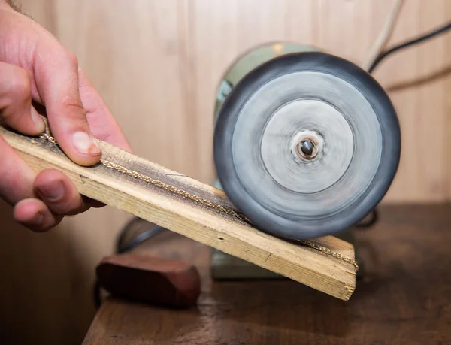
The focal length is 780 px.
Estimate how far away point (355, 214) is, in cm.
53.1
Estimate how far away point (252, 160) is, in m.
0.528
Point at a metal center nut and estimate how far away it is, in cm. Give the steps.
Location: (307, 145)
Edge pixels: (298, 158), (316, 132)
Apparent size = √((316 − 298)² + (158 − 132)²) = 32 px
Actual size ≈ 2.1 cm
Depth = focal length × actual size ÷ apparent size = 780 × 2.1 ÷ 32 = 51.2 cm
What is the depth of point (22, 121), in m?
0.556
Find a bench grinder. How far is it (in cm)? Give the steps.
Location: (300, 146)
Edge pixels: (270, 275), (322, 52)
Apparent size = √((322 − 270)² + (275 − 52)²) = 229 px
Actual size ≈ 15.4 cm
Depth = focal length × actual size ÷ apparent size = 780 × 15.4 ÷ 229 = 52.5 cm
